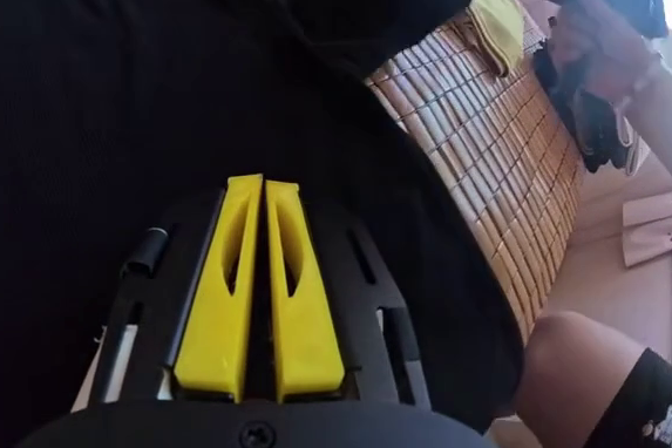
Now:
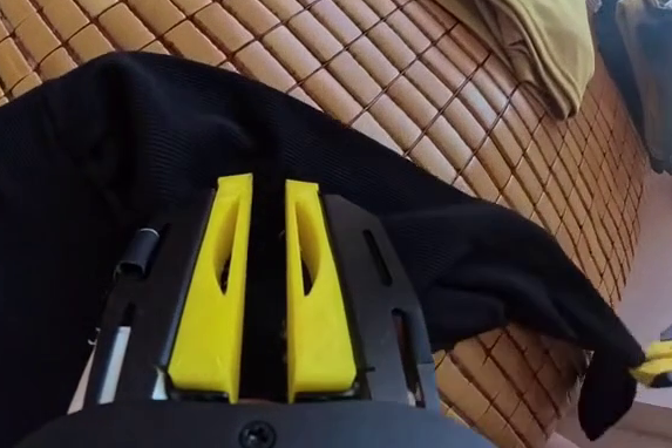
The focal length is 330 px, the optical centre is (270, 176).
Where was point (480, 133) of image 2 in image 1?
[443, 55]
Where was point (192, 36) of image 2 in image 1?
out of view
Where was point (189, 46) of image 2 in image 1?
out of view
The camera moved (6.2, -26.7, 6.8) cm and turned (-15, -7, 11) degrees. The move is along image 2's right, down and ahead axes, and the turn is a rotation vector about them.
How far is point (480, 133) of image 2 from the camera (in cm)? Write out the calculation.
In image 1: (443, 55)
Lens distortion: too large to triangulate
Estimated depth ~ 23.7 cm
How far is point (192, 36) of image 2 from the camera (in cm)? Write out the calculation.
In image 1: out of view, so can't triangulate
Estimated depth ~ 20.5 cm
